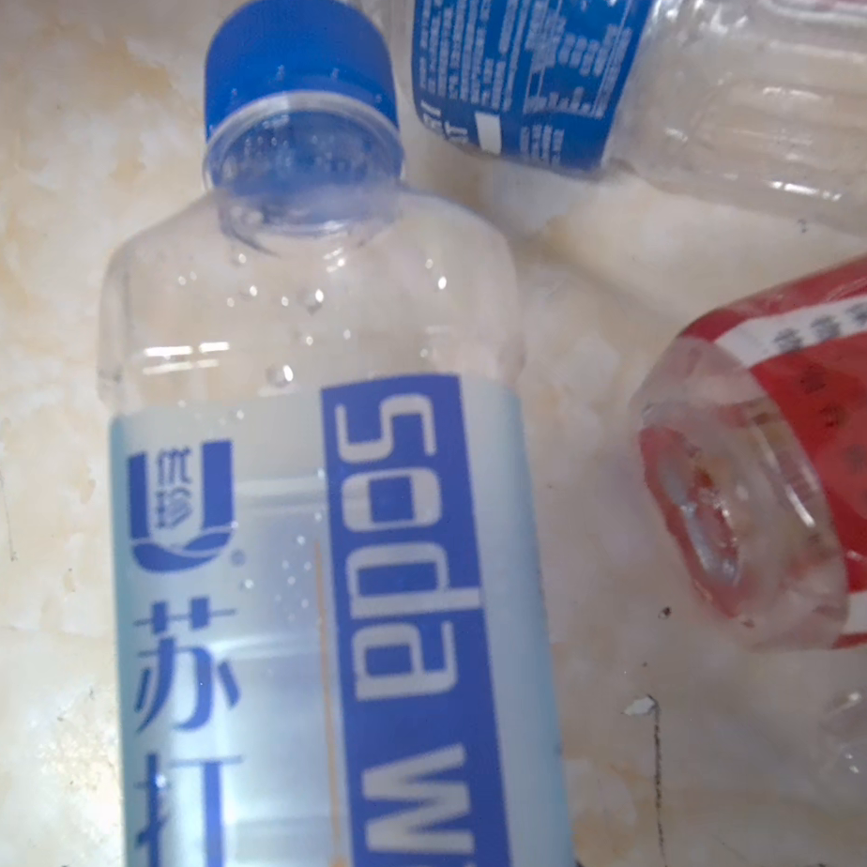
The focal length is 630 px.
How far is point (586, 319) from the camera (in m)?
0.163
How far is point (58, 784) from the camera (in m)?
0.161
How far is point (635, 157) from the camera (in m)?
0.147
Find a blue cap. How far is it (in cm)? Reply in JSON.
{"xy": [296, 42], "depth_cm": 9.6}
